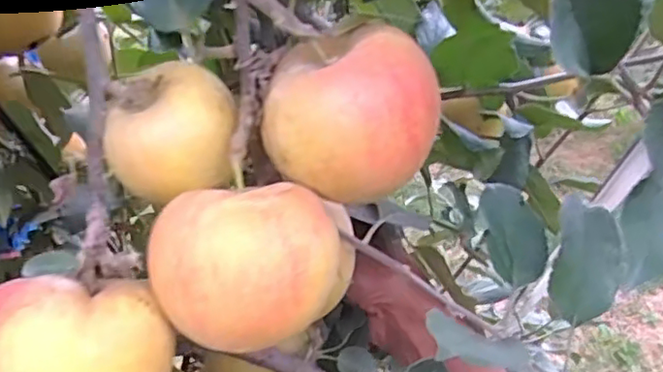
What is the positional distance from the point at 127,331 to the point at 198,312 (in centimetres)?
2.6

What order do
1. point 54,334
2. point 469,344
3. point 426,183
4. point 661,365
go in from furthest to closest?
point 661,365, point 426,183, point 469,344, point 54,334

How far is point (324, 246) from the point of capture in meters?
0.226

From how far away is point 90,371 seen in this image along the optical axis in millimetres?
206

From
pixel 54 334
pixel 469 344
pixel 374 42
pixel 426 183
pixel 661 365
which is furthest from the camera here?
pixel 661 365

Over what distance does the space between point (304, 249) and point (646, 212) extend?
109 mm

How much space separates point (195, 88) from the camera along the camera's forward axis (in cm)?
24.4

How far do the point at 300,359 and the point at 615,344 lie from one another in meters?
1.859

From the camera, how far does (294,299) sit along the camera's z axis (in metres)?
0.218

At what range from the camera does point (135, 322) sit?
218mm

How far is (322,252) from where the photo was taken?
22.6cm

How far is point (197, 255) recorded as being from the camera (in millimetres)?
210

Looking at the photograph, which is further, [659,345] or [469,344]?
[659,345]

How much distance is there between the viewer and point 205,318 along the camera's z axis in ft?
0.702

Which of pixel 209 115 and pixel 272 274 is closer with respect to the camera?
pixel 272 274

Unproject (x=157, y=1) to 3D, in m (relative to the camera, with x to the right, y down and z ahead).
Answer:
(-0.069, -0.073, 0.247)

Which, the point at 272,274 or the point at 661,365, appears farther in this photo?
the point at 661,365

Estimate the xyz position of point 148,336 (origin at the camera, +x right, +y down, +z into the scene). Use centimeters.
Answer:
(-6.5, 5.3, 22.1)

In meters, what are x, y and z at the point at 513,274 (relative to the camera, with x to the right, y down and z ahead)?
(0.091, 0.044, 0.312)

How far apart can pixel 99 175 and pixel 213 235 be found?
74 millimetres

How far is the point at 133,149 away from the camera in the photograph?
235mm

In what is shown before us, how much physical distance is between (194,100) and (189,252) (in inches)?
2.49

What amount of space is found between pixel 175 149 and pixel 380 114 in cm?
7.9
